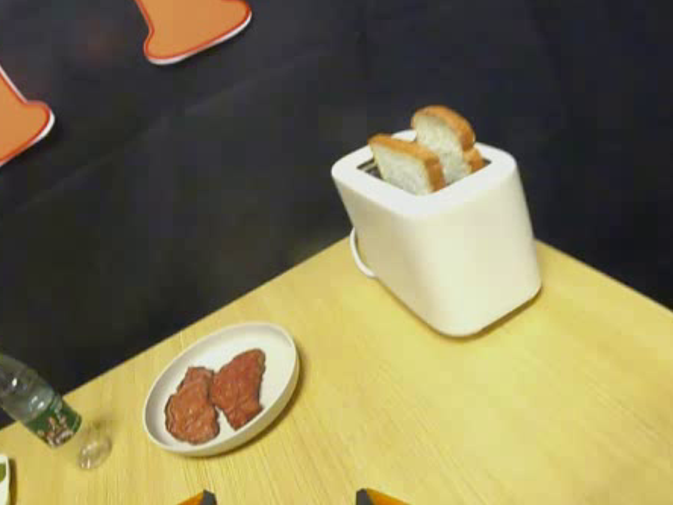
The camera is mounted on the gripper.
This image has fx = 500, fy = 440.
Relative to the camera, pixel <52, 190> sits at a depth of 59 centimetres.
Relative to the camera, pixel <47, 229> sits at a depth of 61 centimetres.
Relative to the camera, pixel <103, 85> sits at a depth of 56 centimetres.
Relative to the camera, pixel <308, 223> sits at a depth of 75 centimetres.
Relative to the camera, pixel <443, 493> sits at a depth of 32 centimetres.
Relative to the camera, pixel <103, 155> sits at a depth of 60 centimetres.
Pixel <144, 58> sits 57 centimetres from the camera.
